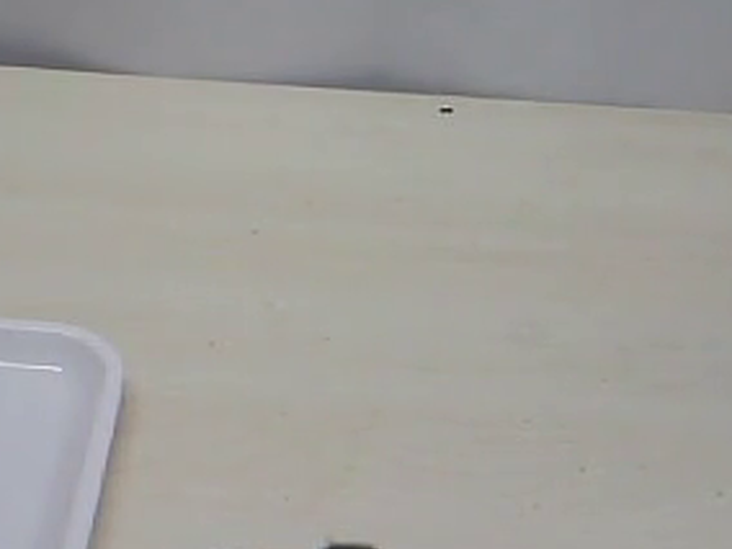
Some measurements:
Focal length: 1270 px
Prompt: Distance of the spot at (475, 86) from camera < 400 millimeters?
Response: No

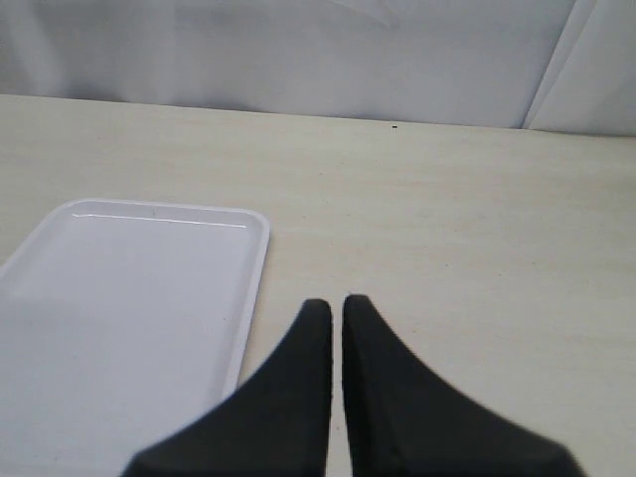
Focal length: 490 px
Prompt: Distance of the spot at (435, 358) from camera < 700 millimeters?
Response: Yes

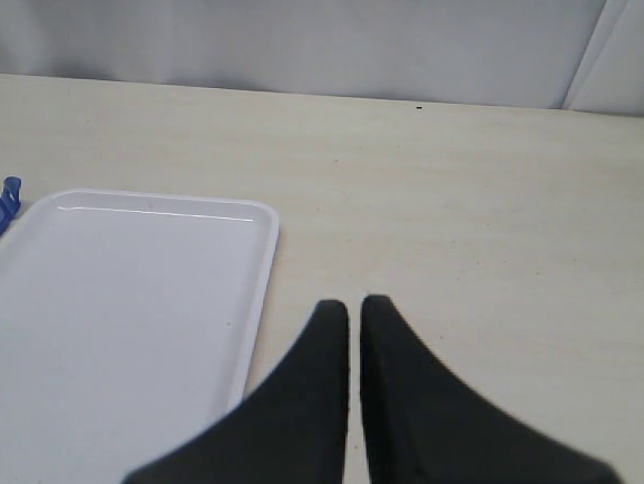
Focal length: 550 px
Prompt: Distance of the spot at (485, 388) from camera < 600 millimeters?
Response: Yes

